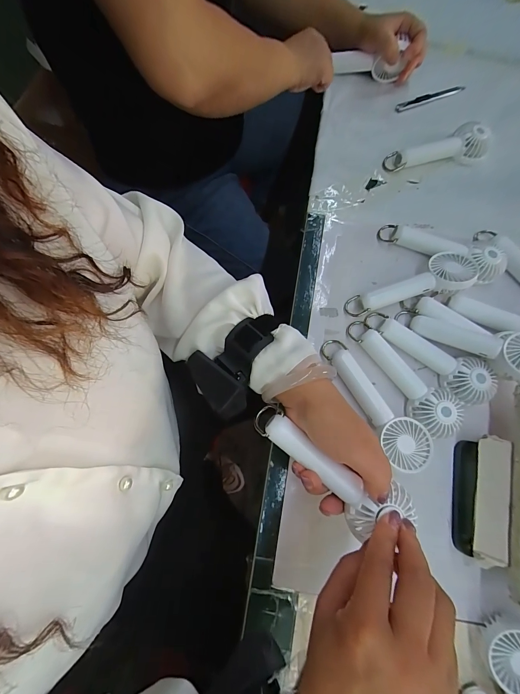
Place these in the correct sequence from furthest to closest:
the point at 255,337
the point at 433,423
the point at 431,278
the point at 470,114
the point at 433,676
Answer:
the point at 470,114 → the point at 431,278 → the point at 433,423 → the point at 255,337 → the point at 433,676

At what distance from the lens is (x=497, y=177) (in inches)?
17.50

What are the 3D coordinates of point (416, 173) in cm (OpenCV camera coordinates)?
(23.5, -26.1, 44.4)

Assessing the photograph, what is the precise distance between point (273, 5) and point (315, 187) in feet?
1.076

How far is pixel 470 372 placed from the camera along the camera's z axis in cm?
34.2

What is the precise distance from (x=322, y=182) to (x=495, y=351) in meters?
0.311

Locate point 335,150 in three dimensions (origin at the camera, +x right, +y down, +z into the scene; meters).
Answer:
(0.111, -0.290, 0.436)

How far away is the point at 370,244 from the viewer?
414 mm

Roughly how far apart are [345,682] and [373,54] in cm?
72.2

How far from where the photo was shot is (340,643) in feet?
0.571

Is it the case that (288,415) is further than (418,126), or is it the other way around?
(418,126)

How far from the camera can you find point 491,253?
38.2 centimetres

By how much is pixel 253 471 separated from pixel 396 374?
2.669 ft

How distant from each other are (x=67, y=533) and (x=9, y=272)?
0.152 m

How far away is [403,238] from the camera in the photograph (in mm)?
401

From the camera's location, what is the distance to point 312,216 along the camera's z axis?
419 mm

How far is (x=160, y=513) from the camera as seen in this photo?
307 millimetres

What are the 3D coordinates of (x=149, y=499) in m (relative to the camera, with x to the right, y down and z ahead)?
(-0.088, 0.121, 0.235)

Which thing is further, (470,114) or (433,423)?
(470,114)

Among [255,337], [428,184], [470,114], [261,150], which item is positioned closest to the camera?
[255,337]

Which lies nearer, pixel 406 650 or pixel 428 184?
pixel 406 650

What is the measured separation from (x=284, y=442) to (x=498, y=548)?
9.67 inches

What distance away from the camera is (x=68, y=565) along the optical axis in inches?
6.83
